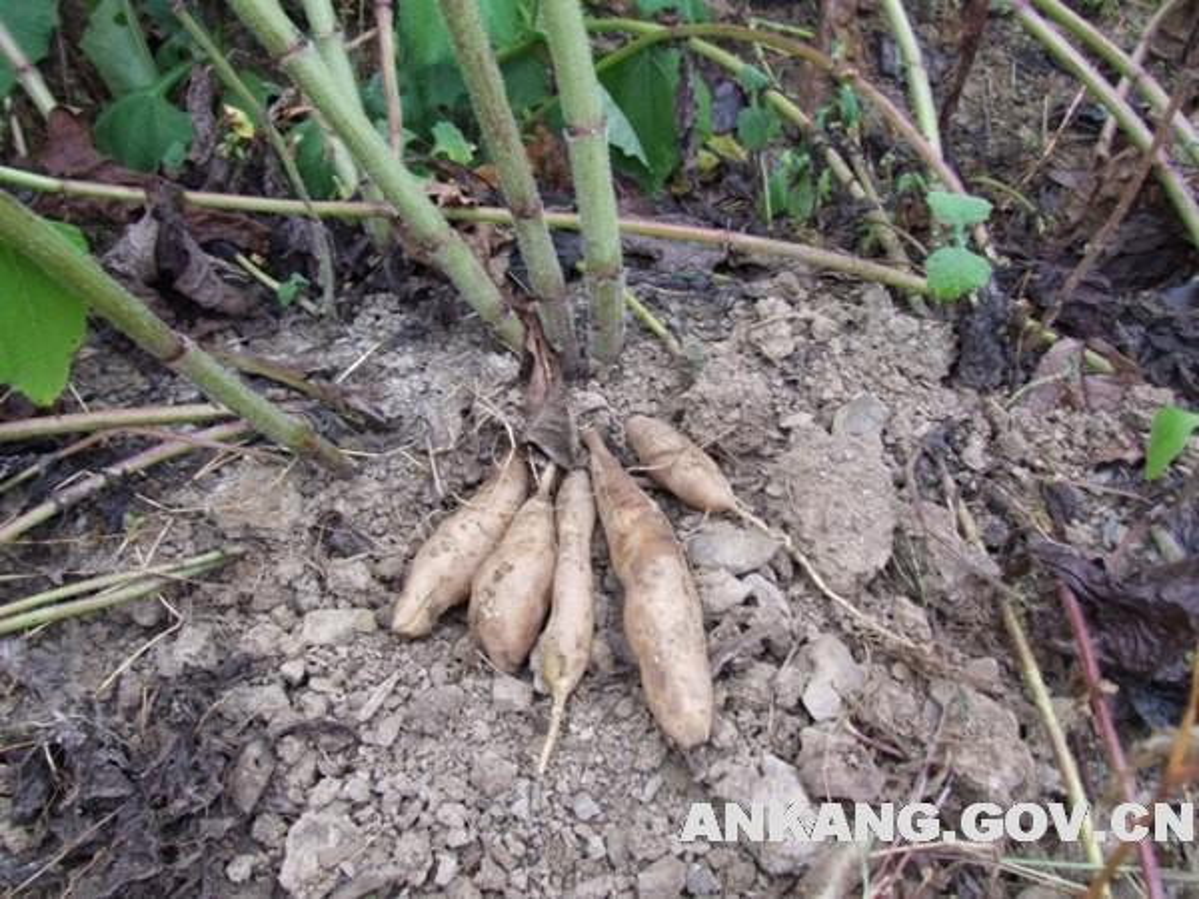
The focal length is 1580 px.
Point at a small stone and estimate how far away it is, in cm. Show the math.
Location: (730, 548)
Edge pixels: (688, 544), (778, 550)
Span in the image = √((778 − 688)² + (550 − 544)²) = 90 px
Physical span ≈ 5.1 cm
Distance from the camera = focal length × physical span / span in the image = 1580 × 5.1 / 90 = 89.5 cm
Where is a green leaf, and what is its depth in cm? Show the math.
Location: (650, 112)
Edge pixels: (646, 50), (656, 190)
Span in the image = √((656 − 646)² + (190 − 50)²) = 140 px
Physical span ≈ 10.1 cm
Distance from the camera = focal length × physical span / span in the image = 1580 × 10.1 / 140 = 114.0 cm
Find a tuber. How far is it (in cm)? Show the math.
Location: (656, 600)
Edge pixels: (592, 432), (696, 744)
Span in the image = √((696 − 592)² + (744 − 432)²) = 329 px
Physical span ≈ 17.6 cm
Distance from the camera = focal length × physical span / span in the image = 1580 × 17.6 / 329 = 84.5 cm
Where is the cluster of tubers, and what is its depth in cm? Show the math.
Location: (560, 580)
Edge pixels: (412, 560), (692, 584)
Span in the image = √((692 − 412)² + (584 − 560)²) = 281 px
Physical span ≈ 15.6 cm
Distance from the camera = focal length × physical span / span in the image = 1580 × 15.6 / 281 = 87.7 cm
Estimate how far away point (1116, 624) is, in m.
0.87
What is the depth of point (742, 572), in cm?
89.3
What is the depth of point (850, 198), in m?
1.14
